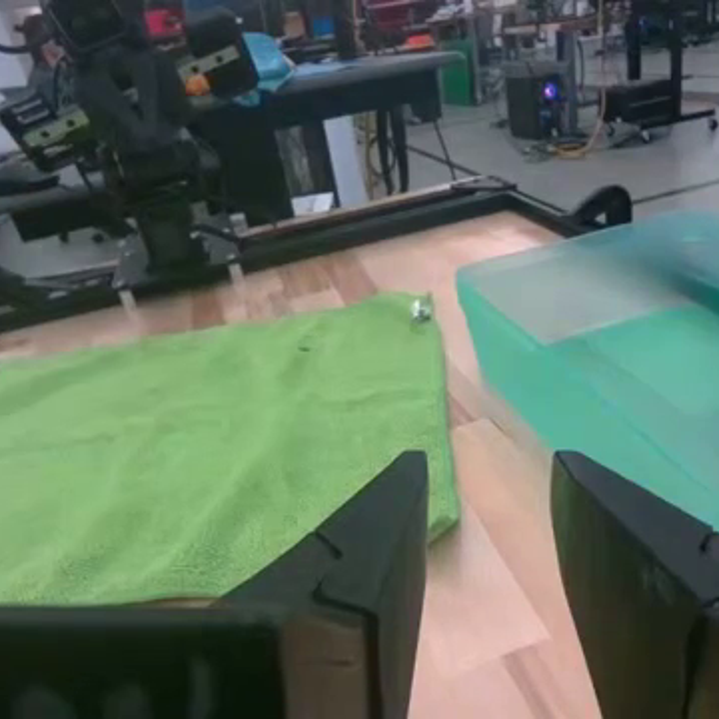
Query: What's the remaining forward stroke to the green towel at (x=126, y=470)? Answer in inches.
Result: 9.3 in
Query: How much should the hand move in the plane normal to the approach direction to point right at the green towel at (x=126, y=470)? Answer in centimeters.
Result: 18.6 cm to the left, 13.6 cm down
